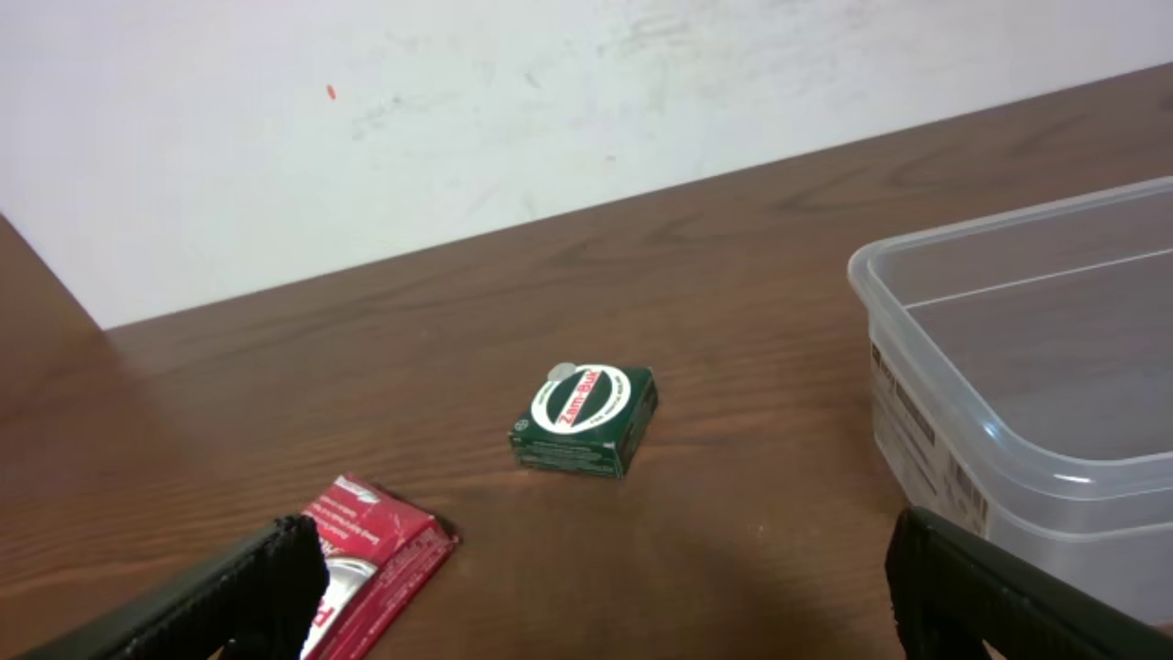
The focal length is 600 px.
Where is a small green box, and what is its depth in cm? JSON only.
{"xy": [583, 420], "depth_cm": 31.4}
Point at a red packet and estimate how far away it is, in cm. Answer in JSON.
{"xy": [376, 552], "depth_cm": 26.5}
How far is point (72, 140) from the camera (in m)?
0.552
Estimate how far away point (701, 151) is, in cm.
58.3
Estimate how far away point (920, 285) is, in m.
0.272
